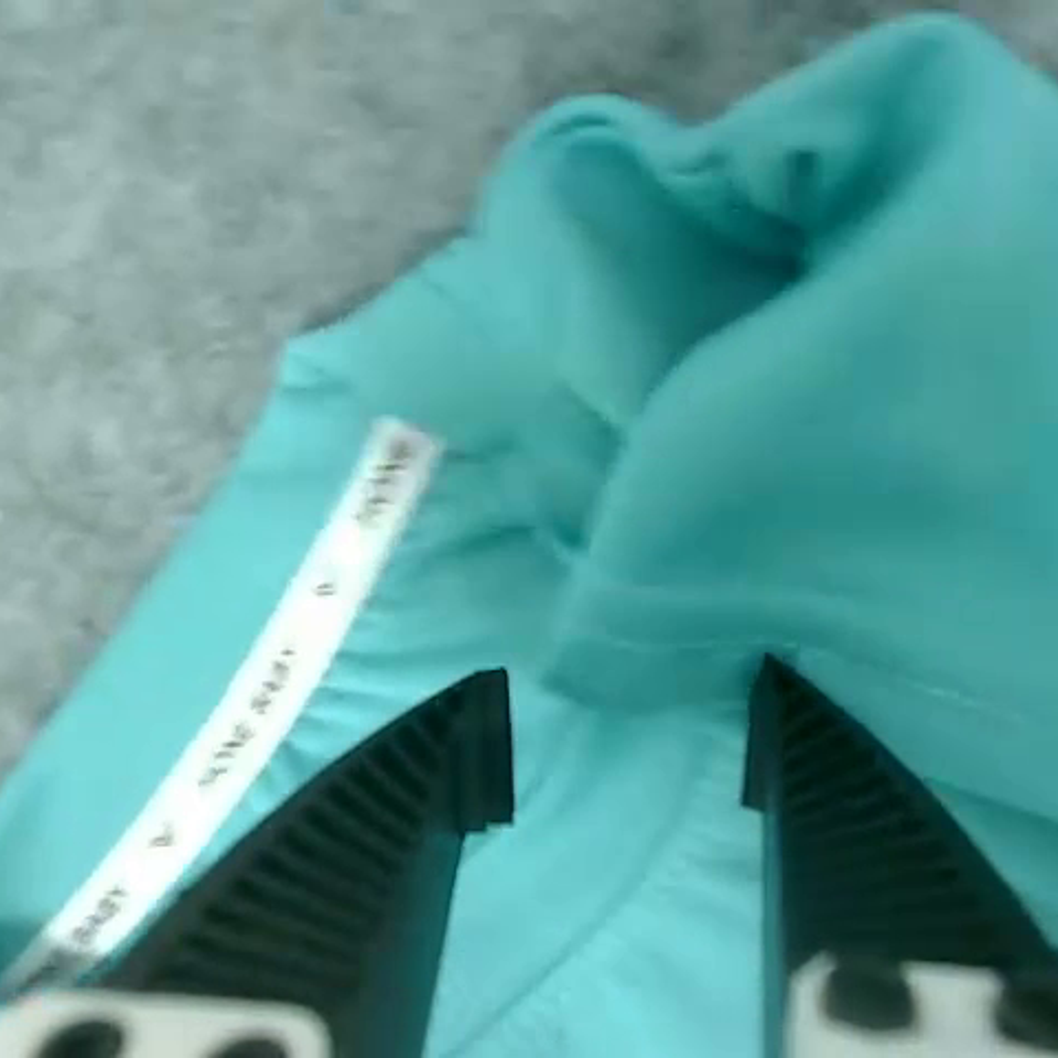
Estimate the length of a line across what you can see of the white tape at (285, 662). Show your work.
Physical size: about 10.2 cm
Edge pixels: (56, 982), (428, 435)
Size in pixels = sqrt((428 - 56)^2 + (982 - 435)^2) = 662 px
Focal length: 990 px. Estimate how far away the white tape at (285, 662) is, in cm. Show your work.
Distance from the camera = focal length * physical size / size in pixels = 990 * 10.2 / 662 = 15.3 cm
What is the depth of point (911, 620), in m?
0.123
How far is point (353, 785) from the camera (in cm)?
10.6
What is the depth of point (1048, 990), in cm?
7.6
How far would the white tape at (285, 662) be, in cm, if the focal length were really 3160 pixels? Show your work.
Distance from the camera = focal length * physical size / size in pixels = 3160 * 10.2 / 662 = 48.7 cm
